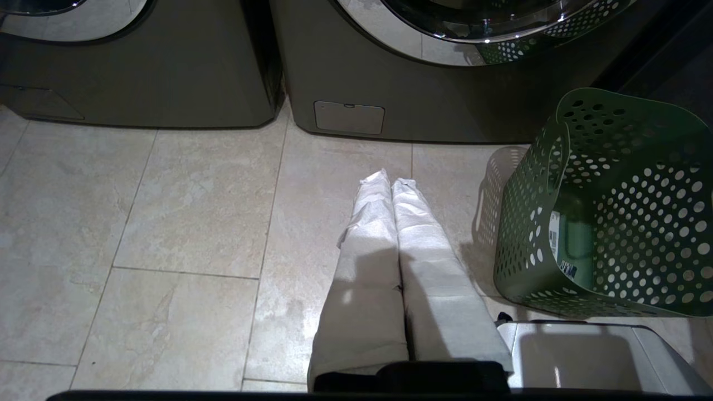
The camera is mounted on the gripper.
measured depth of the basket at [613, 212]: 31.8 in
measured depth of the spot at pixel [611, 363]: 20.7 in
measured depth of the spot at pixel [131, 269]: 33.3 in
measured depth of the spot at pixel [156, 351]: 30.6 in
measured depth of the spot at pixel [477, 100]: 31.2 in
